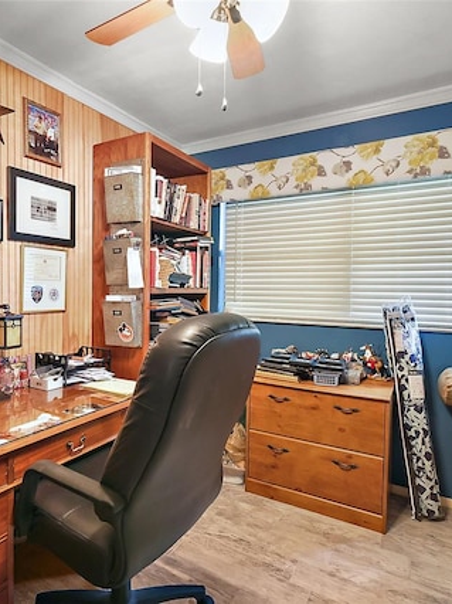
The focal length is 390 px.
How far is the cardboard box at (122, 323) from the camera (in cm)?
234.0
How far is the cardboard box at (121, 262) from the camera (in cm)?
234.2
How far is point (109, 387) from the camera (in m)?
2.05
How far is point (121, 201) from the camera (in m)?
2.33
